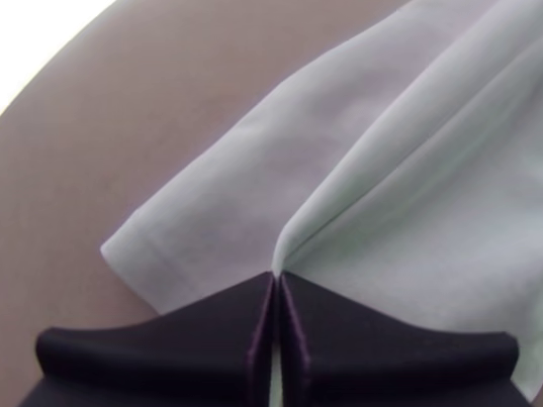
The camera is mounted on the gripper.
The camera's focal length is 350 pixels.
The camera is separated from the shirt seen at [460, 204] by 0.146 m.
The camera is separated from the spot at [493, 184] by 0.147 m.
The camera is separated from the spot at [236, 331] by 0.060 m.
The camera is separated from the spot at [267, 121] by 0.158 m.
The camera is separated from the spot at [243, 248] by 0.149 m.
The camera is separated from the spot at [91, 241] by 0.172 m.
